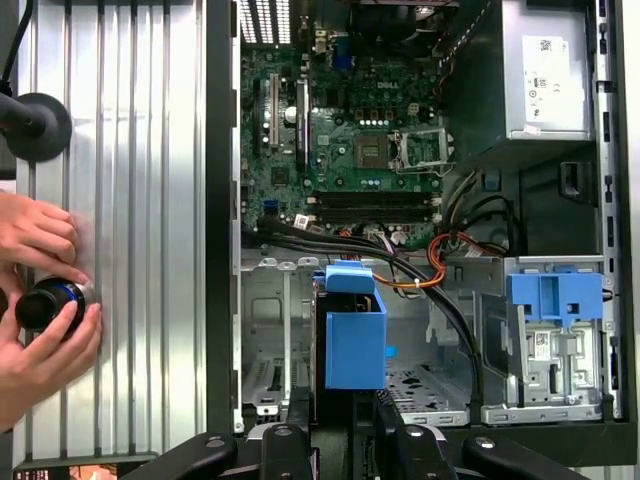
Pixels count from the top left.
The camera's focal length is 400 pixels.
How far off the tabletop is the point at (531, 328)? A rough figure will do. It's 159mm up.
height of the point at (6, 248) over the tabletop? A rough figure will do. It's 56mm up.
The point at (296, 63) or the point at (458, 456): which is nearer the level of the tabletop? The point at (296, 63) is lower.
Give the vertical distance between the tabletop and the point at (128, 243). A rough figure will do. Its height is 0mm.
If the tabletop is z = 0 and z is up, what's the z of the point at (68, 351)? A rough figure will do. It's 49mm up.
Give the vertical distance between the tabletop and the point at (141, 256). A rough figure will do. It's 0mm up.
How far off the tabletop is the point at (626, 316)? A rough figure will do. It's 165mm up.
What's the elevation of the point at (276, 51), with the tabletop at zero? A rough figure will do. It's 16mm up.
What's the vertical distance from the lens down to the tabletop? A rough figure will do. It's 488mm up.
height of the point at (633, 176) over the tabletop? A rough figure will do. It's 168mm up.
